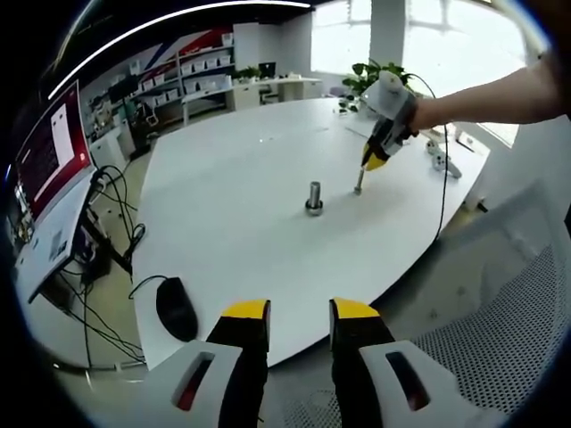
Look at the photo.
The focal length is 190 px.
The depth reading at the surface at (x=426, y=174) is 0.504 m.
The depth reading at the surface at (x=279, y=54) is 3.720 m.
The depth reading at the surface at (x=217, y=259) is 0.304 m.
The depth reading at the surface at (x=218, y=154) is 0.578 m.
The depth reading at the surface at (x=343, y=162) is 0.521 m.
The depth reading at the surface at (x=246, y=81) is 2.731 m.
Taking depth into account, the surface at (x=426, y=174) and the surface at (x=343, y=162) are 0.295 m apart.
